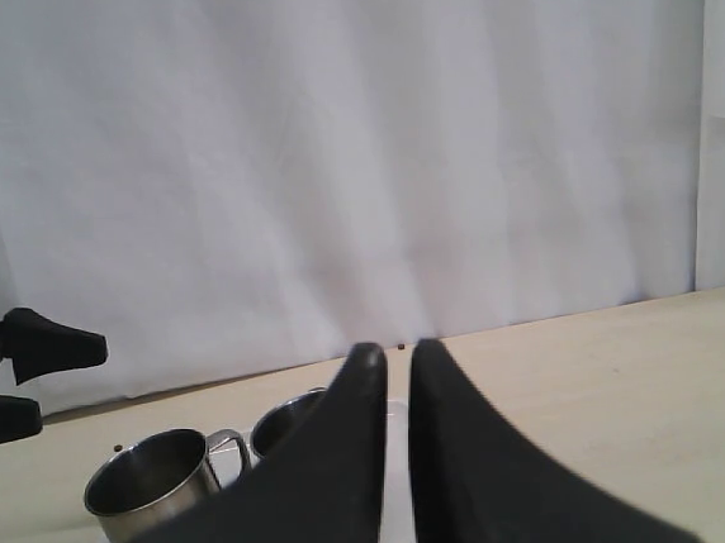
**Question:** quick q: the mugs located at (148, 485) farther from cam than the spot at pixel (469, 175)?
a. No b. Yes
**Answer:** a

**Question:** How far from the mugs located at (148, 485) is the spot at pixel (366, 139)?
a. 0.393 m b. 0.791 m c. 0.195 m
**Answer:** a

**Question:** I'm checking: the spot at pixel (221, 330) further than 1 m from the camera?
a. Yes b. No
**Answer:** b

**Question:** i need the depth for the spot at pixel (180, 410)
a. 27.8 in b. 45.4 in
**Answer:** a

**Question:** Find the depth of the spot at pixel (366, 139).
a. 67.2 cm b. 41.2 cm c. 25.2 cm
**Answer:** a

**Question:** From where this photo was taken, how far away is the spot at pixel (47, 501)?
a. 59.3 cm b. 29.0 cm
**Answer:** a

